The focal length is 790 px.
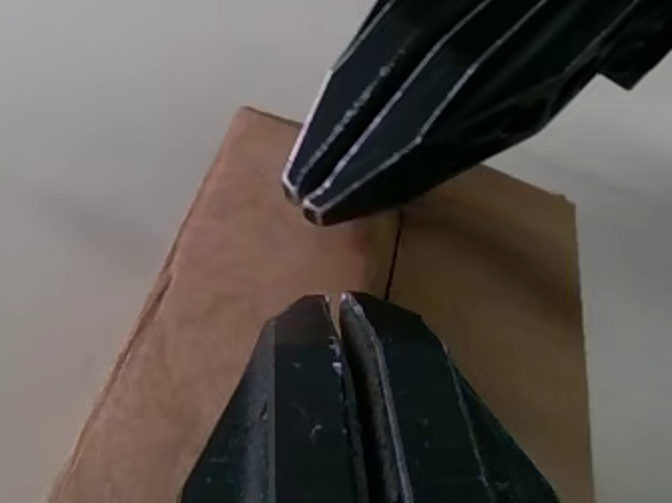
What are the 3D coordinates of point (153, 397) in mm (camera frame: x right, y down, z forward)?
(-24, 19, 100)

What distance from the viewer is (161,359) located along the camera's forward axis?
10.4 cm

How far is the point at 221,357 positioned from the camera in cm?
10.5

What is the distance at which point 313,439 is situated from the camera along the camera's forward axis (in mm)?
66

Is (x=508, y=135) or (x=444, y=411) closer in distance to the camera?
(x=444, y=411)

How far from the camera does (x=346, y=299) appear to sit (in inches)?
3.45

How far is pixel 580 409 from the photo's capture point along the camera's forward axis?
116 millimetres

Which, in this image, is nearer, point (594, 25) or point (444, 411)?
point (444, 411)

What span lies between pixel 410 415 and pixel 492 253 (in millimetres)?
65

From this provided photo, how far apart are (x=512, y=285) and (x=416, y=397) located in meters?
0.061

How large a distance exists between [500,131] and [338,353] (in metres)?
0.053

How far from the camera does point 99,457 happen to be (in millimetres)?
93

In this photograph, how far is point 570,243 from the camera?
0.448 feet

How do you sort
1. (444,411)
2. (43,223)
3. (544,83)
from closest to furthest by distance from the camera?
(444,411)
(544,83)
(43,223)

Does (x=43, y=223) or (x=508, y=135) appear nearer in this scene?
(x=508, y=135)

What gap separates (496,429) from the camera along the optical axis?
0.069 meters

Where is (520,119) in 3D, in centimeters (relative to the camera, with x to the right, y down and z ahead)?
(2.6, -1.9, 11.6)

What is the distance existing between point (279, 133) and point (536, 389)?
0.202 ft

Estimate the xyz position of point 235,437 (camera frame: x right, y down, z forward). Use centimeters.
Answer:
(-0.9, 1.6, 6.9)

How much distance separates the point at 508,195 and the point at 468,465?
83mm

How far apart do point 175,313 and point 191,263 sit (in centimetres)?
1.0

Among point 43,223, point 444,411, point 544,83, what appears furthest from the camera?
point 43,223

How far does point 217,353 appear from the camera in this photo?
10.5cm
